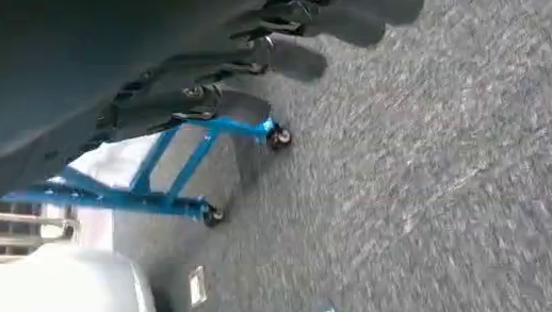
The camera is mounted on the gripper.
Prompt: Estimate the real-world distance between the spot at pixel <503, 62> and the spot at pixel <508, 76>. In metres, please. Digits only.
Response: 0.015

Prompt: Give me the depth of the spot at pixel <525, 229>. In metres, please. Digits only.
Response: 0.396

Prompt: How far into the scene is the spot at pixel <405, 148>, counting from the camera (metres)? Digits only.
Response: 0.514

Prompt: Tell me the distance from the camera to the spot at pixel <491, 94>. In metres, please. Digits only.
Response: 0.430

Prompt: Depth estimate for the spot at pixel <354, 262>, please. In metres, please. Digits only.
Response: 0.571

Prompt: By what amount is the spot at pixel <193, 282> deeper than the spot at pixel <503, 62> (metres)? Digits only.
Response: 0.510

